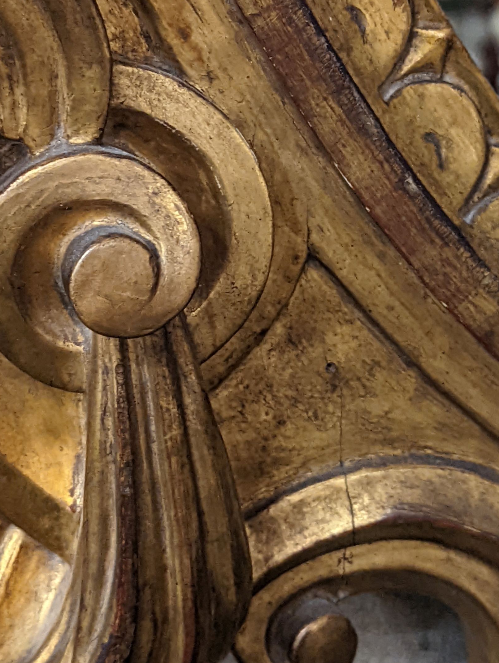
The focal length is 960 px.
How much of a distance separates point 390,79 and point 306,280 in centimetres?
9

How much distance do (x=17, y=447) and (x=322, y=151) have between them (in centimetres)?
17

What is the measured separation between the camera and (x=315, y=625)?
41 cm

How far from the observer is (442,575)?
16.9 inches

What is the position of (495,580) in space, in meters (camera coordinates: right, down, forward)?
(0.11, 0.11, 0.44)

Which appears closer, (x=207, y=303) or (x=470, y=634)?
(x=207, y=303)

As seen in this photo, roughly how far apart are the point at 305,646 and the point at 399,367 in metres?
0.12

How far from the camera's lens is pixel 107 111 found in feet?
1.17

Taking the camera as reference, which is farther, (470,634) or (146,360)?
(470,634)

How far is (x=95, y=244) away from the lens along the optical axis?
338mm

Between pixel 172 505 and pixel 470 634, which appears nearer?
pixel 172 505

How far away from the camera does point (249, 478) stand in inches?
16.2

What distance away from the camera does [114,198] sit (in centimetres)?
35

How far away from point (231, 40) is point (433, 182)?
10 centimetres

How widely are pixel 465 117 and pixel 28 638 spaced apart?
29 centimetres

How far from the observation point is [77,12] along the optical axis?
0.34m

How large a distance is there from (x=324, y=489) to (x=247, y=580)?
5 cm

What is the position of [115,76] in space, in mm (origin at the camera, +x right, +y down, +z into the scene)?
(-50, -95, 356)

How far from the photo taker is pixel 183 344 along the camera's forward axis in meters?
0.38

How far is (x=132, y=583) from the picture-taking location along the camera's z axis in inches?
14.6

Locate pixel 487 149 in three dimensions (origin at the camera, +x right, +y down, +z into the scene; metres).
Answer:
(0.10, -0.08, 0.40)
